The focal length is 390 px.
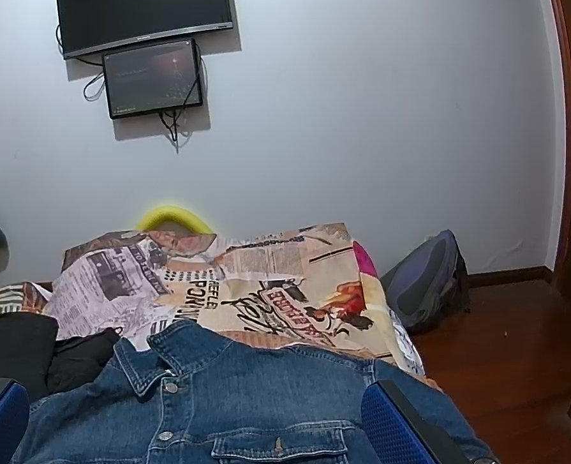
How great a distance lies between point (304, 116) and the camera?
161.2cm

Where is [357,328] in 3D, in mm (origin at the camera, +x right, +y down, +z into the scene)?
(146, 183, 751)

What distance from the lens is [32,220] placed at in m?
1.58

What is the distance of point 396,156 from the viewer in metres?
1.70

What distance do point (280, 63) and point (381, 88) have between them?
0.45m

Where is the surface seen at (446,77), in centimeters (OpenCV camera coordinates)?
(77.3, -70.8, 162.0)

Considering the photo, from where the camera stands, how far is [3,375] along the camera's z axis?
17.97 inches

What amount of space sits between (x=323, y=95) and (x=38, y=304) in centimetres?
134.6

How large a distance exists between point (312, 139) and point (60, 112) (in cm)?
109.3

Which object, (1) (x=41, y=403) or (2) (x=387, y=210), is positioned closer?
(1) (x=41, y=403)

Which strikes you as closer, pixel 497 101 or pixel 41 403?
pixel 41 403

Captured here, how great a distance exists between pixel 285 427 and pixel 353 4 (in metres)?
1.65

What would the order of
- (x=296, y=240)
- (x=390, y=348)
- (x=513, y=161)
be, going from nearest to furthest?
(x=390, y=348) < (x=296, y=240) < (x=513, y=161)

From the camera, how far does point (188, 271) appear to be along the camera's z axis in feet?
2.98

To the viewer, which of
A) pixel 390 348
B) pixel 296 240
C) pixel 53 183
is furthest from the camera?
pixel 53 183

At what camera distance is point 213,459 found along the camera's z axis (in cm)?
32.4

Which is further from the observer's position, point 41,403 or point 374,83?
point 374,83

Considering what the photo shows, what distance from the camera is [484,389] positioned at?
3.999ft

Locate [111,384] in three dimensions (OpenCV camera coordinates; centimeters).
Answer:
(-22.0, 19.7, 44.6)

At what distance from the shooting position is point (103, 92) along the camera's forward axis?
4.847 feet

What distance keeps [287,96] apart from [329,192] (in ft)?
1.47

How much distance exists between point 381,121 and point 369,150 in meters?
0.14

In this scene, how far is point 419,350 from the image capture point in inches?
57.58
